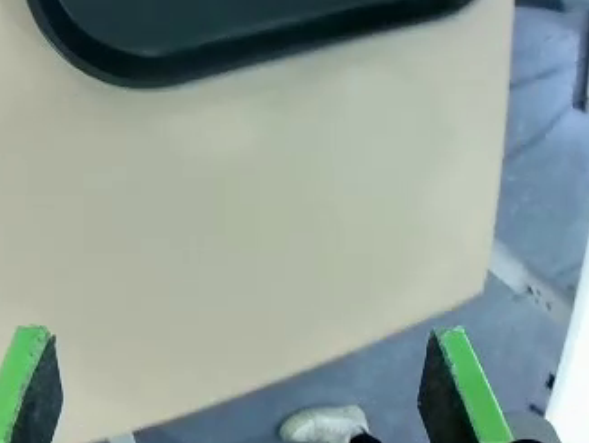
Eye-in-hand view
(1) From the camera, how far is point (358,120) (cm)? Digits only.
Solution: 36.7
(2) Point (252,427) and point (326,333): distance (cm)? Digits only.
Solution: 134.7
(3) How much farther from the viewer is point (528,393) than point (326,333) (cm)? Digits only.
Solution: 191.4
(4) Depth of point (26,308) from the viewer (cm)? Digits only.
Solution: 33.3
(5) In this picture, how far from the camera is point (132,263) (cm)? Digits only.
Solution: 34.9
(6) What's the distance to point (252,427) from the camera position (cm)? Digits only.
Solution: 169.0
